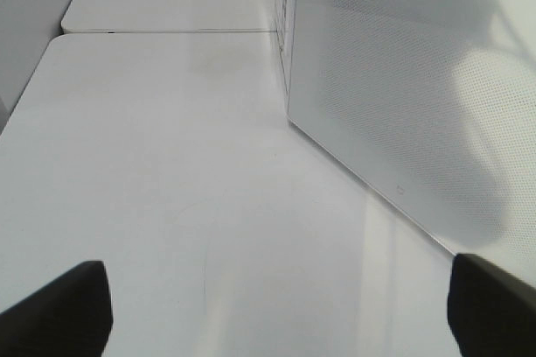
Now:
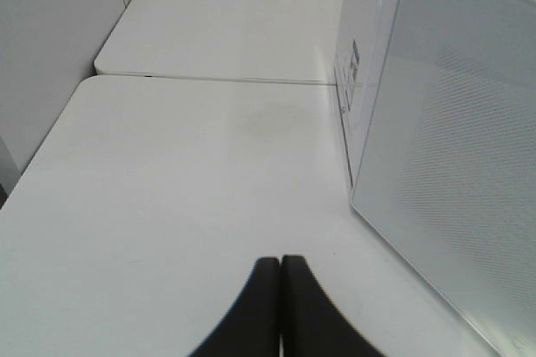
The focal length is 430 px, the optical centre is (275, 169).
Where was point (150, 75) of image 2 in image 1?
[113, 31]
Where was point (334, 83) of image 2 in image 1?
[275, 30]
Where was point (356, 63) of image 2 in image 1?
[285, 3]
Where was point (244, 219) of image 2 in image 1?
[202, 136]
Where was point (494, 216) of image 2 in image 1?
[375, 96]
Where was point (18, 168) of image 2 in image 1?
[7, 110]
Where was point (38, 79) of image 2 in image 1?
[16, 34]
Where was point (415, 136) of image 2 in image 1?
[322, 46]
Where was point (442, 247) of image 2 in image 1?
[350, 132]
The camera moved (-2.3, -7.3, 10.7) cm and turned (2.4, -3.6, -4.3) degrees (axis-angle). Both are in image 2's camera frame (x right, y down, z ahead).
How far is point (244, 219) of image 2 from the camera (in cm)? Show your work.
Match in image 1: (202, 136)
Lens distortion: small
Without the rotation = (202, 136) rotated by (-2.4, 3.6, 4.3) degrees = (232, 150)
Disparity in y = 150 − 219 = -69 px
Pixels from centre = 150 − 169 = -19 px
Depth = (focal length × move down − pixels from centre × move ahead) / disparity = (430 × (-7.3) − (-19) × 10.7) / (-69) = (-3139 − (-203.3)) / (-69) = -2935.7 / (-69) = 42.5 cm
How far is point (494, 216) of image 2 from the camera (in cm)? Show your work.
Match in image 1: (375, 96)
Lens distortion: small
Without the rotation = (375, 96) rotated by (-2.4, 3.6, 4.3) degrees = (408, 122)
Disparity in y = 122 − 216 = -94 px
Pixels from centre = 122 − 169 = -47 px
Depth = (focal length × move down − pixels from centre × move ahead) / disparity = (430 × (-7.3) − (-47) × 10.7) / (-94) = (-3139 − (-502.9)) / (-94) = -2636.1 / (-94) = 28.0 cm
